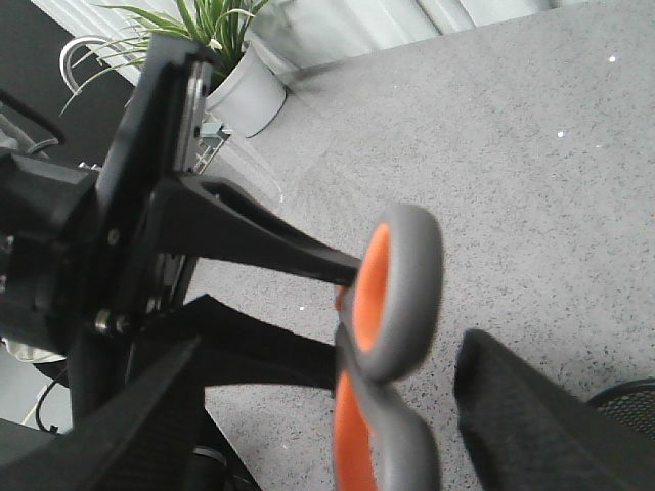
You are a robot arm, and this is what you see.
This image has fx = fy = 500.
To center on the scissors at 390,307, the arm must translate right.
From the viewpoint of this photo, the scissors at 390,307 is 95mm away.
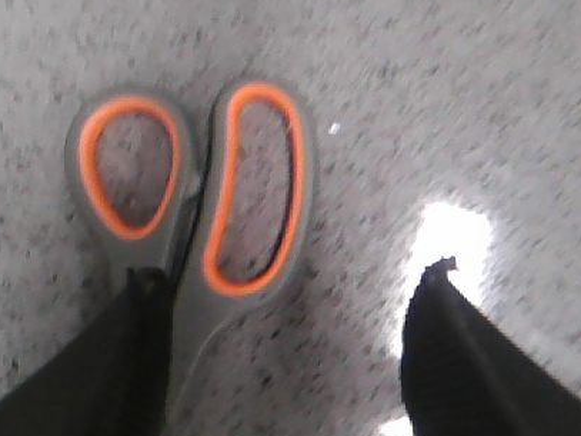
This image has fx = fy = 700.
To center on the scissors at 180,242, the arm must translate left.
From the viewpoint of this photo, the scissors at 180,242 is 215mm away.
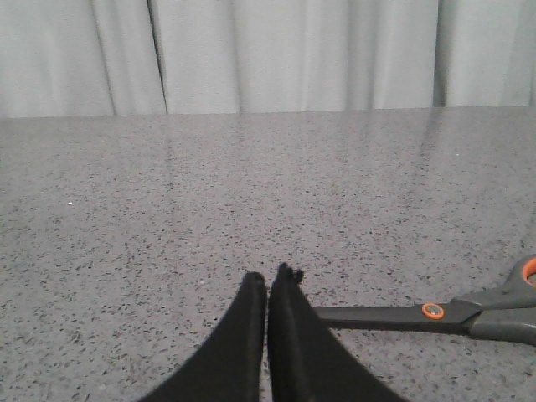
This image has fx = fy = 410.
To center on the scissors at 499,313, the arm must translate right.
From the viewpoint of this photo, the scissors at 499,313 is 213mm away.
